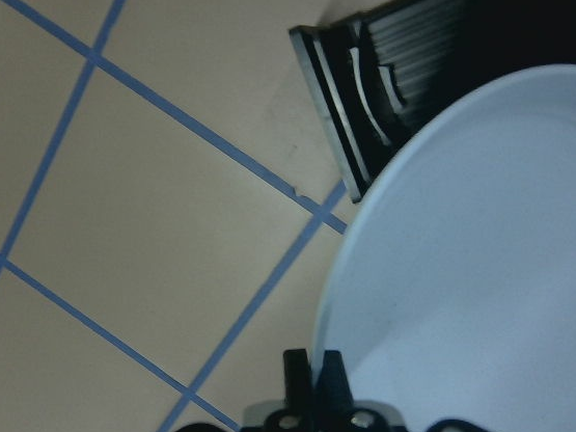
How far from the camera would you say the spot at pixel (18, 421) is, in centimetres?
about 58.2 centimeters
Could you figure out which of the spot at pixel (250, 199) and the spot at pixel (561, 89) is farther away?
the spot at pixel (250, 199)
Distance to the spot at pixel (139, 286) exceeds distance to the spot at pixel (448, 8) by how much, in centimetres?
about 14.4 centimeters
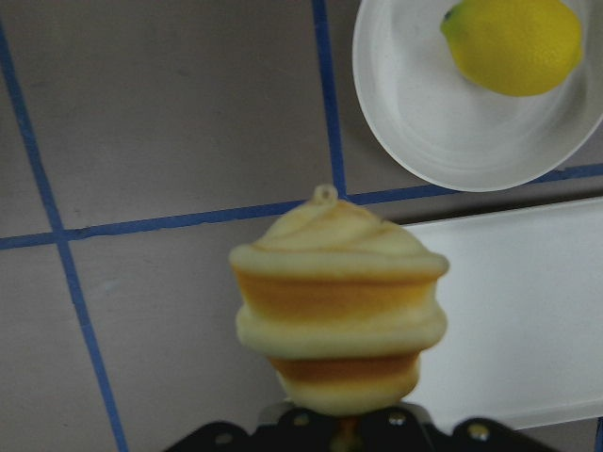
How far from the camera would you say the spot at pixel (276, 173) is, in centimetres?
about 35.6 centimeters
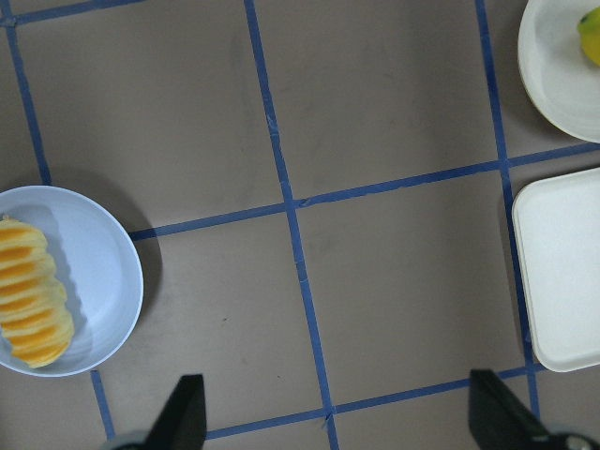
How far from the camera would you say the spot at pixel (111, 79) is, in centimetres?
about 44.4 centimeters
